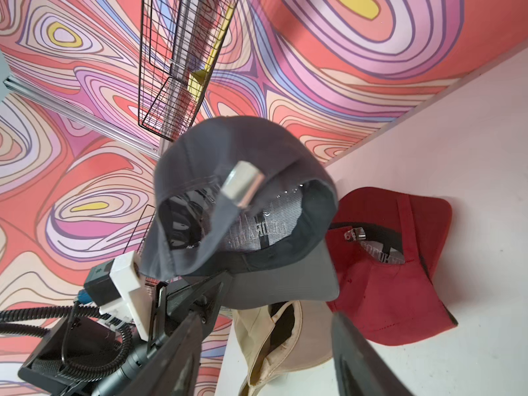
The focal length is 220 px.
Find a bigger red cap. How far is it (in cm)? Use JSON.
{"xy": [389, 301], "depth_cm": 29.3}
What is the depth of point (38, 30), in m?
0.561
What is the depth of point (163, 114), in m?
0.650
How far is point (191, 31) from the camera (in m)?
0.424
